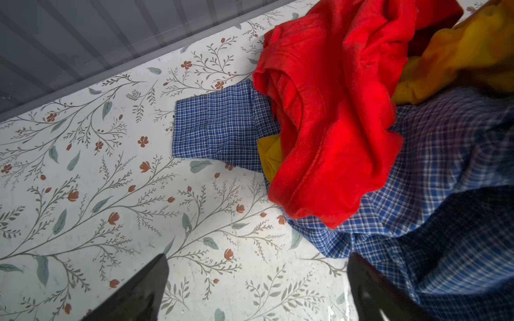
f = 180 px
left or right from the fingertips to the cloth at <454, 56>: right
the cloth at <454, 56> offset from the fingertips along pointing direction: 97 mm
